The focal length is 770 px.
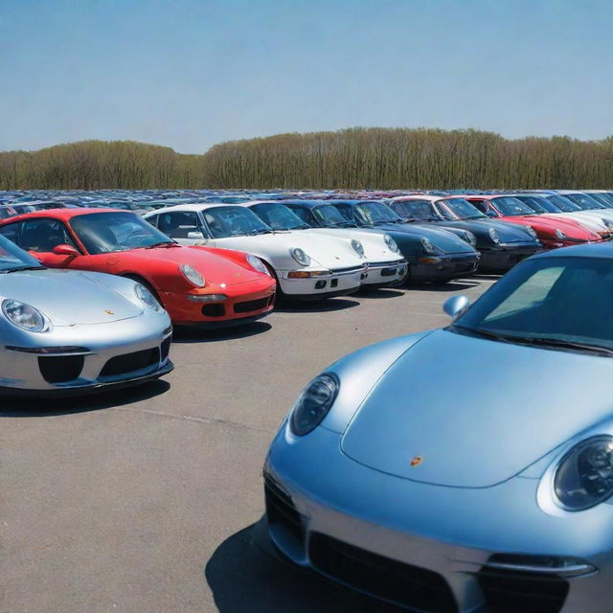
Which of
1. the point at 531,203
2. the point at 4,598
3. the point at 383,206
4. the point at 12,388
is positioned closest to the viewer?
the point at 4,598

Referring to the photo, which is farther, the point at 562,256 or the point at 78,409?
the point at 78,409

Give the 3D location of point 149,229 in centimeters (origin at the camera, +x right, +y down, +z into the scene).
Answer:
(-174, -86, 853)

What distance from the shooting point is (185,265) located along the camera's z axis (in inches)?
304

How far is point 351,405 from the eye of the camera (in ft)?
10.0

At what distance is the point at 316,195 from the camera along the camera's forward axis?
97.3ft

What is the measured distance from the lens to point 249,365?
6.61 m

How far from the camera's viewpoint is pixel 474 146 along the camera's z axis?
238 feet

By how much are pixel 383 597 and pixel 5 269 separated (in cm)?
443

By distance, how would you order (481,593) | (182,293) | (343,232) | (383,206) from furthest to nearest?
(383,206) > (343,232) > (182,293) > (481,593)

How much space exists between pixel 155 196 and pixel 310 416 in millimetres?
38673

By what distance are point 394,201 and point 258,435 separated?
440 inches

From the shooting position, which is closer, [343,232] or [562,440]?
[562,440]

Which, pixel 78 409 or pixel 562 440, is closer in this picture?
pixel 562 440

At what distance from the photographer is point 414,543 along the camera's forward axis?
2398 mm

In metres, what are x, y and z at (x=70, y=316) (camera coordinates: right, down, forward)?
(-1.61, 0.07, 5.23)

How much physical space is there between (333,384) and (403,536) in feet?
3.00

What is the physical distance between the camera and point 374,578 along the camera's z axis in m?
2.52

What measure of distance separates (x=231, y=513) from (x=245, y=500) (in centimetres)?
16

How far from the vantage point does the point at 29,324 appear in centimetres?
506

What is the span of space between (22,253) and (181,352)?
5.48ft

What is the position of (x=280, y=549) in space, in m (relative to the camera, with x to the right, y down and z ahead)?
(-0.10, 0.89, 2.80)

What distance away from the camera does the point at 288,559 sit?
108 inches
